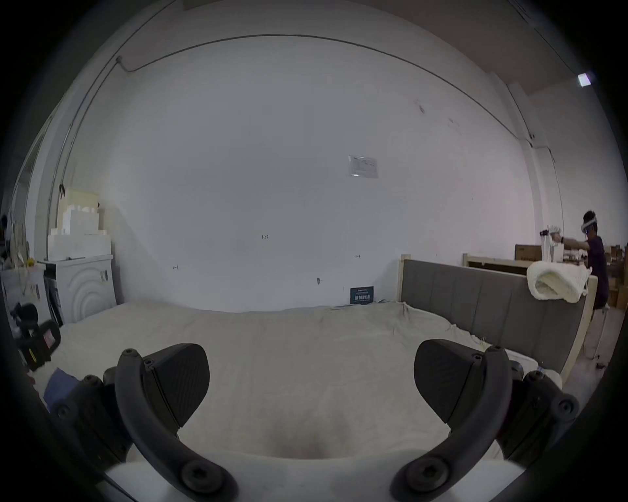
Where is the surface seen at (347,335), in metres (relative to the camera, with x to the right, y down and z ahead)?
(0.148, 0.372, 0.760)

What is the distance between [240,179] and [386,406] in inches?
51.61

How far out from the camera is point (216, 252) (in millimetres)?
1075

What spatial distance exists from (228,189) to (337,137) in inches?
33.03

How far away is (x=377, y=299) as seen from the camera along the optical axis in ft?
4.165

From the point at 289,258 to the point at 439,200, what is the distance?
4.400ft

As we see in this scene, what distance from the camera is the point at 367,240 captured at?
4.072 ft

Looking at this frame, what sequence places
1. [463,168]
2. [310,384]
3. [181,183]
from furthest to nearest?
[463,168], [181,183], [310,384]

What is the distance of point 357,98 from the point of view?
1183 millimetres

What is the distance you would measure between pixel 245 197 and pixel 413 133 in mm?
1510

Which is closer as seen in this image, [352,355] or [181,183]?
[352,355]

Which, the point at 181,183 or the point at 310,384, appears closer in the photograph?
the point at 310,384

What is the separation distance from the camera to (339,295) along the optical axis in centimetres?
122.1

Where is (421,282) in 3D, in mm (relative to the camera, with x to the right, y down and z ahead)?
(634, 182, 976)

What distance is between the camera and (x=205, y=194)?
1044 millimetres

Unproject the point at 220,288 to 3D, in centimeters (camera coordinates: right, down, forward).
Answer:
(-60.1, 24.0, 108.7)

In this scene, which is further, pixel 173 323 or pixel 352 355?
pixel 173 323

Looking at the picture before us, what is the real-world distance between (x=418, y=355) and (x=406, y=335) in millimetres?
766

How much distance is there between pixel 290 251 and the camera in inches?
45.54

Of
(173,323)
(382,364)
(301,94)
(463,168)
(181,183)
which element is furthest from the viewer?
(463,168)

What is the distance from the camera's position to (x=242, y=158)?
3.513 ft

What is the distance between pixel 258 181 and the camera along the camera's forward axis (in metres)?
1.101

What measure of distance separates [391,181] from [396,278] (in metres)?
0.723
